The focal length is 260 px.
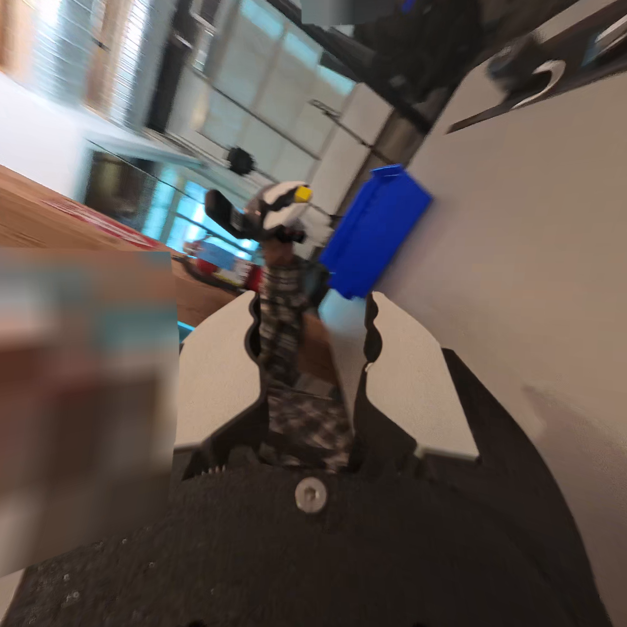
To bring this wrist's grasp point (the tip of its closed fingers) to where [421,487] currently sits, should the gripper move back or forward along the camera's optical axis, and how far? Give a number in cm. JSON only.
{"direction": "back", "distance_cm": 9.3}

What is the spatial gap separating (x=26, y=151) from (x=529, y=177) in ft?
9.297

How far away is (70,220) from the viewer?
0.768 metres

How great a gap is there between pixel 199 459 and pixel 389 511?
42 mm

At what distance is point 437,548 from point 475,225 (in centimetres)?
45.8

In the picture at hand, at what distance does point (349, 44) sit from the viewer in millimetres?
1586

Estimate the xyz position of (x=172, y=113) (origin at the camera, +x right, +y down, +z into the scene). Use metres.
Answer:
(-2.252, -3.189, 4.194)

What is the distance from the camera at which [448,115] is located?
26.24 inches

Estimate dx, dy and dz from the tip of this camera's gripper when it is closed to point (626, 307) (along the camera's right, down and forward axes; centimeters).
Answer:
(24.8, 0.5, 6.4)

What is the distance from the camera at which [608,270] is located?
0.229 m

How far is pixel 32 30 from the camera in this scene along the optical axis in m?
1.692

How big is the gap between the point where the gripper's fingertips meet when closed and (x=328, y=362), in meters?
0.926

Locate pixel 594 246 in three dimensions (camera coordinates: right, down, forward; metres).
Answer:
(0.264, -0.063, 0.247)

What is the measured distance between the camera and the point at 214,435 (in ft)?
0.206

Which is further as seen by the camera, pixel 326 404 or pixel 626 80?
pixel 326 404

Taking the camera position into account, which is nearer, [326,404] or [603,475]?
[603,475]

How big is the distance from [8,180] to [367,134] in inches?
203.05

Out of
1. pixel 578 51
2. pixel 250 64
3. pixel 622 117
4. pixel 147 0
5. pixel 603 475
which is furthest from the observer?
pixel 250 64

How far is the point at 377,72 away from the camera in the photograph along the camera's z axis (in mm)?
1995

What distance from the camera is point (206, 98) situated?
4265 mm

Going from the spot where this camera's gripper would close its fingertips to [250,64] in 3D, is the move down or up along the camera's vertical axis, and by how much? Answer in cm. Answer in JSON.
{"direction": "up", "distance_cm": 392.8}

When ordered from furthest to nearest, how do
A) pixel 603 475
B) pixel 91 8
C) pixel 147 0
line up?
1. pixel 147 0
2. pixel 91 8
3. pixel 603 475

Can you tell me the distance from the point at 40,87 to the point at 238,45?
341.3 centimetres

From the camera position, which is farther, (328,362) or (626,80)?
(328,362)

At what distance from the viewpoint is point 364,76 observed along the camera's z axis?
111.4 centimetres

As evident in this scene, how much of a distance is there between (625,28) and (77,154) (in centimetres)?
267.3

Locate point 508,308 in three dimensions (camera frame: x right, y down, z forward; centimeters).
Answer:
(22.0, -0.6, 29.7)
